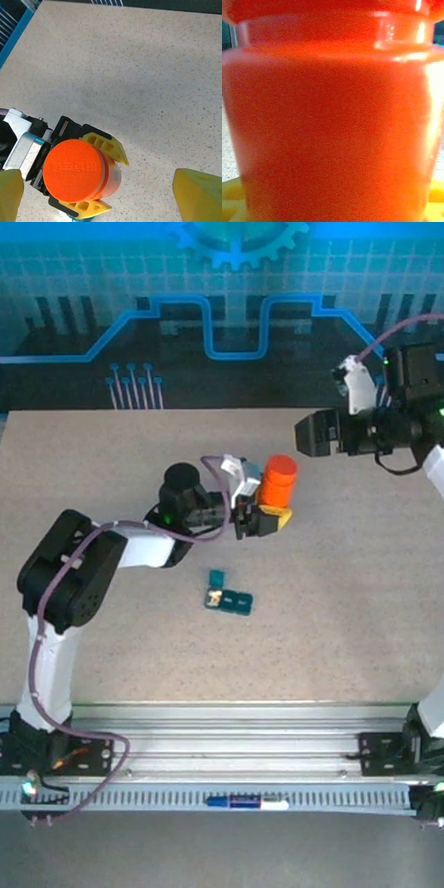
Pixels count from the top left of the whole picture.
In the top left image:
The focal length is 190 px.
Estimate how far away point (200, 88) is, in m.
0.383
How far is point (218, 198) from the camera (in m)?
0.063
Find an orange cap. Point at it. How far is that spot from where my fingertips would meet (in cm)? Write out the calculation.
Where the fingertips would meet: pixel (97, 178), depth ≈ 9.3 cm
Orange cap: pixel (74, 170), depth ≈ 14.8 cm
Ahead = object depth − fingertip depth = 14.8 − 9.3 = 5.5 cm
Right of the fingertips ≈ -1.8 cm
Down from the fingertips ≈ 1.4 cm
Total distance = √(ahead² + right² + down²) = √(5.5² + (-1.8)² + 1.4²) = 6.0 cm
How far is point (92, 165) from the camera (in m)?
0.147
